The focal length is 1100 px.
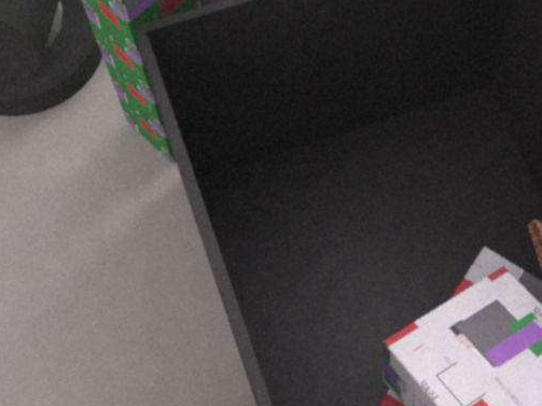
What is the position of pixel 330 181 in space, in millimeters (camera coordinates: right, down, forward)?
(46, -17, 847)

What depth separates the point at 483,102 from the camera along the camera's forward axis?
867mm

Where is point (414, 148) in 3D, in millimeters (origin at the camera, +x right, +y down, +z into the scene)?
(111, -43, 855)

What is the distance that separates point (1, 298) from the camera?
32.57 inches

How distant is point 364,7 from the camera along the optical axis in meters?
0.706

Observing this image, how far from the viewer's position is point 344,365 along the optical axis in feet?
2.593

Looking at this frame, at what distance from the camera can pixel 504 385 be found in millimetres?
641

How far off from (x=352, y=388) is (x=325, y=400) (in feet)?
0.069

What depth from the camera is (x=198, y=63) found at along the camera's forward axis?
2.306 ft

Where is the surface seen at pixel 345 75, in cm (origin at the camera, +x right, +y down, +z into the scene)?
(5.3, -9.0, 78.0)

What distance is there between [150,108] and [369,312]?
21.6 cm

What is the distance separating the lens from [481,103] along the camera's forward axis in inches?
34.12

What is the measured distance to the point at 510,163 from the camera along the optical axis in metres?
0.845

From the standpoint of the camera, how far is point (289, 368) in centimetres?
79.2

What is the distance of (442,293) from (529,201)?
10.1cm
